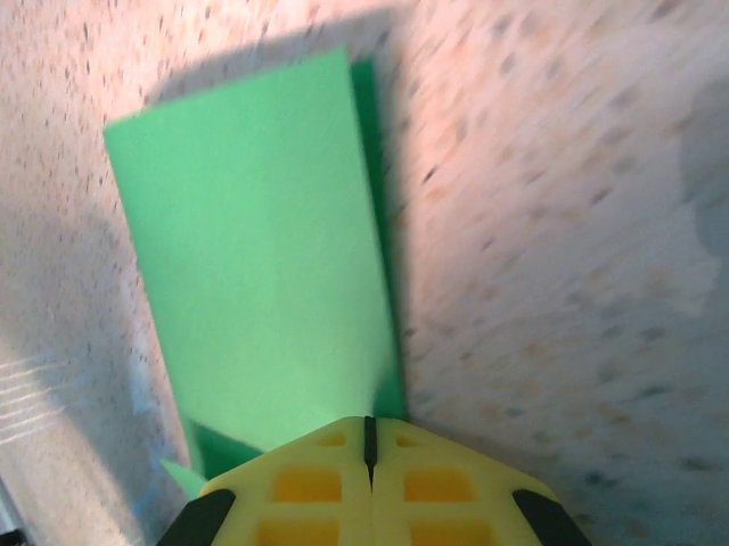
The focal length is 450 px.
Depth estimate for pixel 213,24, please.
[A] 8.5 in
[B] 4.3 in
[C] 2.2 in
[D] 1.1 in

[B]

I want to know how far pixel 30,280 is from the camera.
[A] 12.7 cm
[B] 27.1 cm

[B]

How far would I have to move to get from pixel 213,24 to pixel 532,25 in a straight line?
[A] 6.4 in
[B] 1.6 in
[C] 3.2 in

[C]

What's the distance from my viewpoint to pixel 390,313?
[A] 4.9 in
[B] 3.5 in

[B]

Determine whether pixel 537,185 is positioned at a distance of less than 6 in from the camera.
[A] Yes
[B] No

[A]

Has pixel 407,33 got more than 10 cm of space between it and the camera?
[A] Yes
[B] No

[B]

